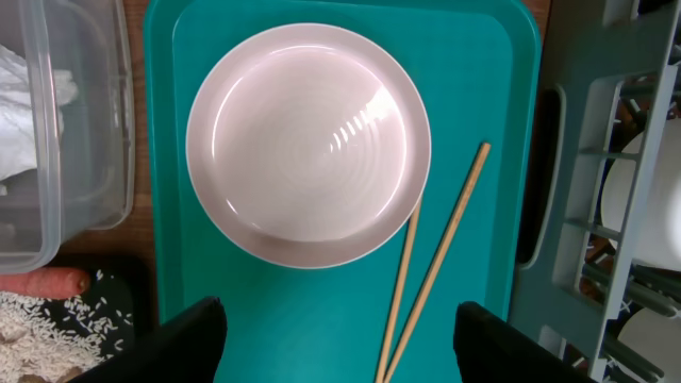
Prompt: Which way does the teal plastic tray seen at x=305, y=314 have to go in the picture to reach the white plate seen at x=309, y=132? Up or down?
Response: Up.

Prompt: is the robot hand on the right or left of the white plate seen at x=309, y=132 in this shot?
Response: Right.

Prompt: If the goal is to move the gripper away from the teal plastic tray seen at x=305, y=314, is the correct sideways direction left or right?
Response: Right.

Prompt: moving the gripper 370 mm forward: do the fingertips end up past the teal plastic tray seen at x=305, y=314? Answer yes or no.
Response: Yes.

